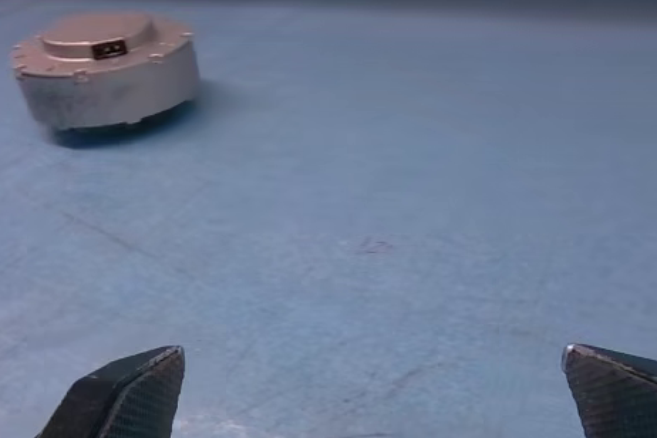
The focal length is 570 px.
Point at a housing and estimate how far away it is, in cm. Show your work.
Pixel: (107, 71)
Edge pixels: (16, 78), (195, 60)
Size in the image = sqrt((195 - 16)^2 + (78 - 60)^2) = 180 px
True size ≈ 9.5 cm
Distance = focal length * true size / size in the image = 570 * 9.5 / 180 = 30.1 cm
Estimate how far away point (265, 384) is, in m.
0.17
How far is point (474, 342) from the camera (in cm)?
18.2
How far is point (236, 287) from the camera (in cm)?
21.0
